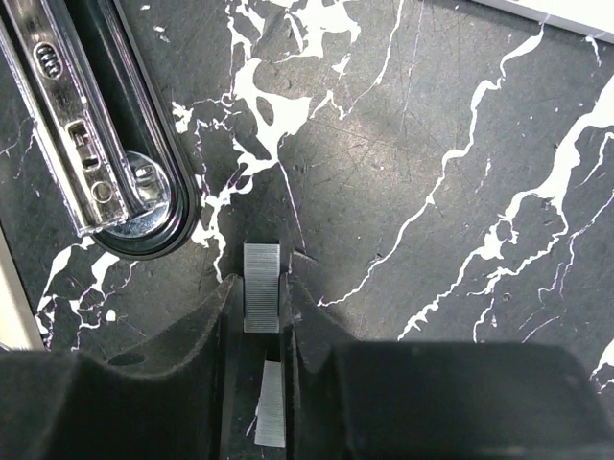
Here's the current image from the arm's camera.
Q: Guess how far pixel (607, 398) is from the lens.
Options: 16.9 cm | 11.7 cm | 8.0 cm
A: 16.9 cm
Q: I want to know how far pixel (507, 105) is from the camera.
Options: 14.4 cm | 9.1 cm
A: 14.4 cm
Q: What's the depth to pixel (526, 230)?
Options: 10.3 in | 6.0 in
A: 6.0 in
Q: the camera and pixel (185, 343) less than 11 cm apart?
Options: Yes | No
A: Yes
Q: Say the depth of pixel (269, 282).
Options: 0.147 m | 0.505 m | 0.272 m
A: 0.147 m
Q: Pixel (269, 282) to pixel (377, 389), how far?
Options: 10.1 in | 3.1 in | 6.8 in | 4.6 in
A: 4.6 in
